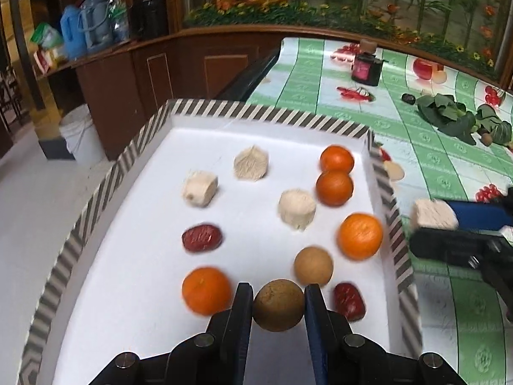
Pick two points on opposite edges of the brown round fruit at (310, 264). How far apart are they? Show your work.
True size ≈ 2.5 cm
Edge pixels: (293, 264), (333, 266)
Size in the image = √((333 − 293)² + (266 − 264)²) = 40 px
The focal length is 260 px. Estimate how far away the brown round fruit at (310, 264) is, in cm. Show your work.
Distance = focal length × true size ÷ size in the image = 260 × 2.5 ÷ 40 = 16.2 cm
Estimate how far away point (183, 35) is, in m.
0.946
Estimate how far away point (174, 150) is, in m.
0.244
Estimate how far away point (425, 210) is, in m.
0.132
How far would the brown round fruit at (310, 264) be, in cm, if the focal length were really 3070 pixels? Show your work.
Distance = focal length × true size ÷ size in the image = 3070 × 2.5 ÷ 40 = 191.9 cm
